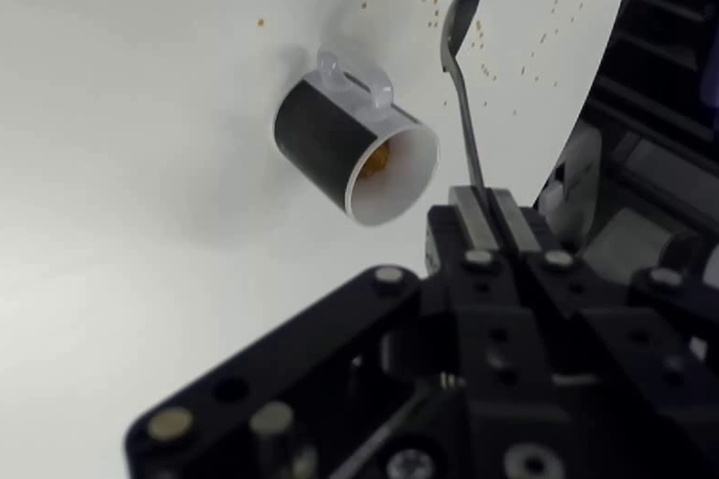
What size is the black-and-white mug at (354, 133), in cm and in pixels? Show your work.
True span ≈ 12.6 cm
Opposite edges: (299, 81), (420, 194)
Apparent span = √((420 - 299)² + (194 - 81)²) = 166 px
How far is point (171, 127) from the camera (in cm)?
43.2
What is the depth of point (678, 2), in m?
2.08
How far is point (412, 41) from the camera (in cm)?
54.1
